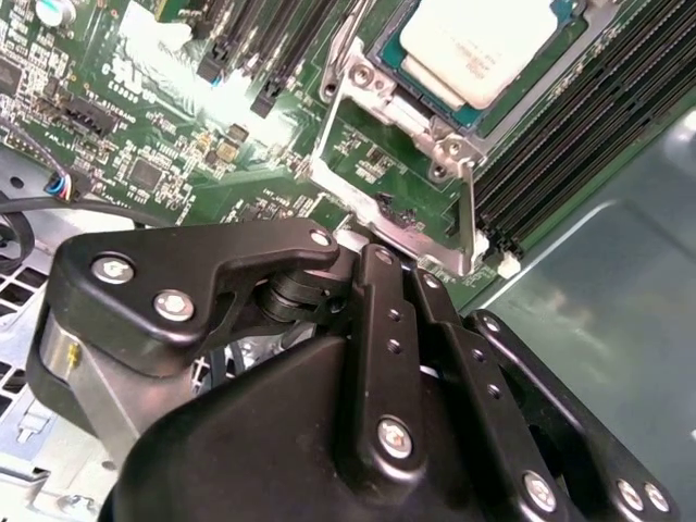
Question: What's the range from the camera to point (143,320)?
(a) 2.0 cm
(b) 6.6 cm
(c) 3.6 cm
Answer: (b) 6.6 cm

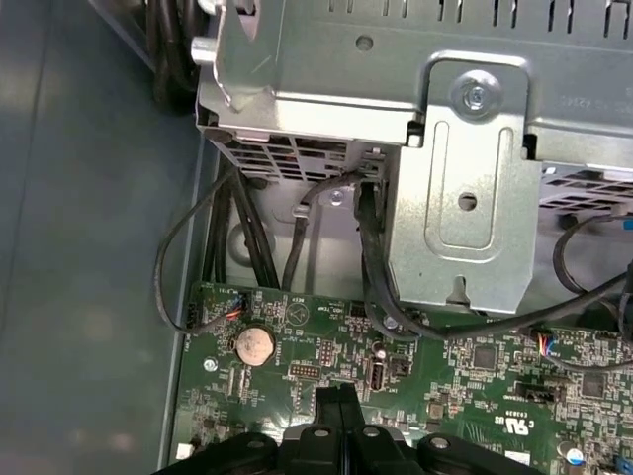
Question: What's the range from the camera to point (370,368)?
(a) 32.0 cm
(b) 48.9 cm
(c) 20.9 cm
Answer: (c) 20.9 cm

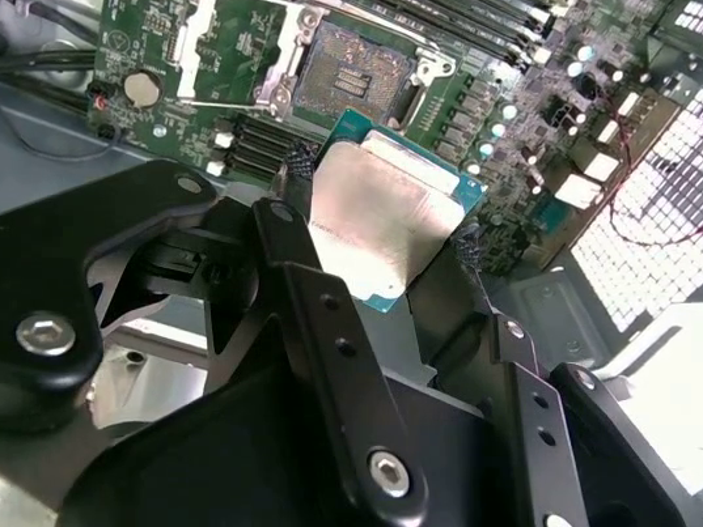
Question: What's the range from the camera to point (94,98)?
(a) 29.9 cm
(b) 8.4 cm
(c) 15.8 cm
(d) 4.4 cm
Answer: (a) 29.9 cm

